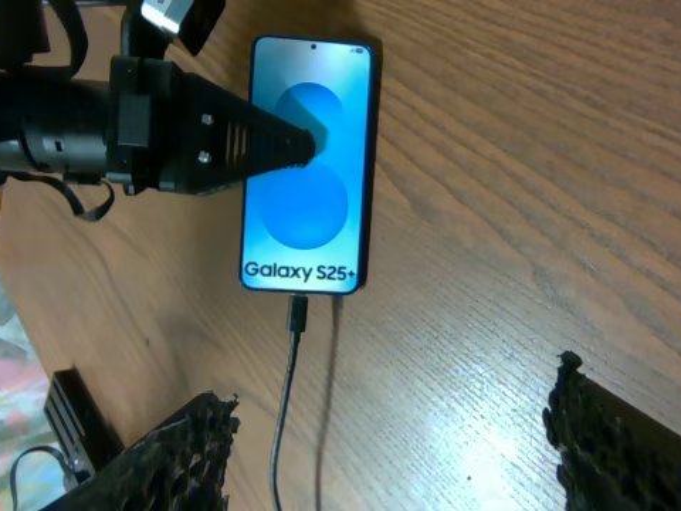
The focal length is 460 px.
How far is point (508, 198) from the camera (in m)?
0.241
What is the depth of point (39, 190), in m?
0.626
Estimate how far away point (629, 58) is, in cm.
20.9
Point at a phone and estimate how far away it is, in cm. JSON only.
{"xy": [308, 203], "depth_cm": 28.3}
